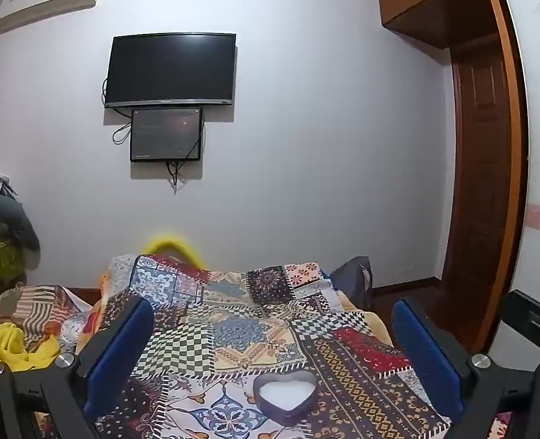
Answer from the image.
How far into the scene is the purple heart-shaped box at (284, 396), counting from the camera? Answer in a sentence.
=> The camera is separated from the purple heart-shaped box at (284, 396) by 372 millimetres.
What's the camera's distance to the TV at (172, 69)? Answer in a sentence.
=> From the lens, the TV at (172, 69) is about 1351 millimetres away.
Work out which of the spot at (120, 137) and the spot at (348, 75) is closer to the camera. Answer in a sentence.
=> Measured from the camera, the closer of the spot at (120, 137) and the spot at (348, 75) is the spot at (120, 137).
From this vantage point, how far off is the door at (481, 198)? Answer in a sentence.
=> Along the camera's viewing axis, the door at (481, 198) is 1648 millimetres out.
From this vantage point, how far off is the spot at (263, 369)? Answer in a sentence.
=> From where the picture was taken, the spot at (263, 369) is about 463 millimetres away.
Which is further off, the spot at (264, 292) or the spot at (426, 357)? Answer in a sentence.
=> Of the spot at (264, 292) and the spot at (426, 357), the more distant from the viewpoint is the spot at (264, 292).
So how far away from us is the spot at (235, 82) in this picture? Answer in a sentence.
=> Measured from the camera, the spot at (235, 82) is 1517 millimetres away.
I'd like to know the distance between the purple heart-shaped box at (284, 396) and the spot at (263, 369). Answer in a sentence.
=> The purple heart-shaped box at (284, 396) and the spot at (263, 369) sit about 98 millimetres from each other.
